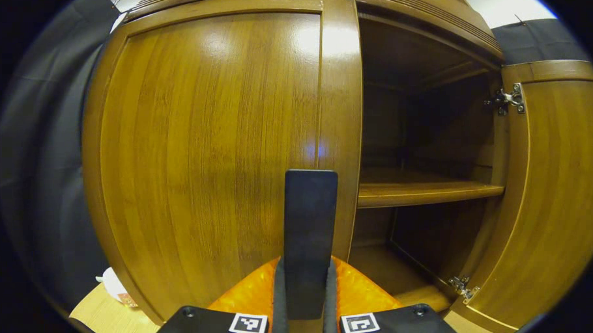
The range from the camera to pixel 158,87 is 14.2cm.
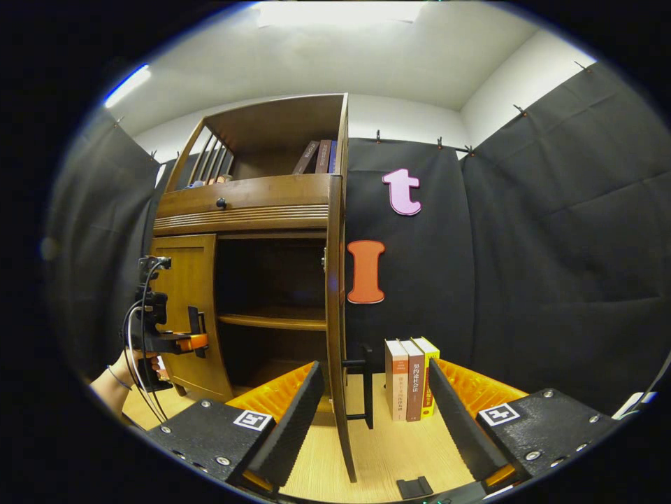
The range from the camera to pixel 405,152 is 119.4cm.
